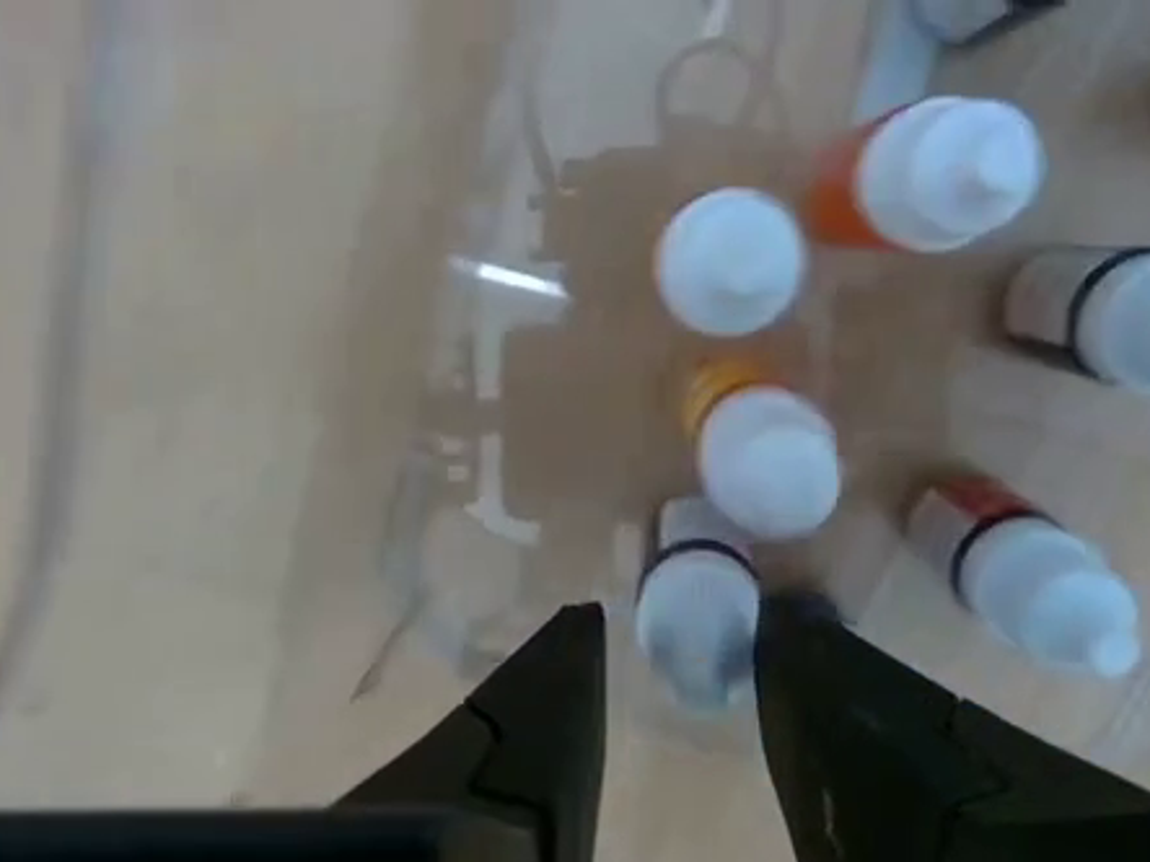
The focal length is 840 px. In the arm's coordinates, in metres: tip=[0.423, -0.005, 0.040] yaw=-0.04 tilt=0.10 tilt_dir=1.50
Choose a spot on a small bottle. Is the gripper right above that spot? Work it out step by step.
Small bottle: pixel (1034, 581)
Spot straight below the gripper: (672, 620)
Gap right in the image ~ 0.048 m
Gap up in the image ~ 0.005 m
Image right, in the arm's axes = (cos(yaw), sin(yaw)) = (cos(-0.04), sin(-0.04)) = (0.999, -0.040)
Image up, in the arm's axes = (-sin(yaw), cos(yaw)) = (0.040, 0.999)
Move = gap right * image right + gap up * image up = 0.048 * (0.999, -0.040) + 0.005 * (0.040, 0.999) = (0.048, 0.003) m
New position = tip + move = (0.423, -0.005) + (0.048, 0.003) = (0.471, -0.002) m
Distance to move = sqrt(0.048**2 + 0.003**2) = 0.048 m
Lined up (within 0.02 m)? 0.048 >= 0.02, so no
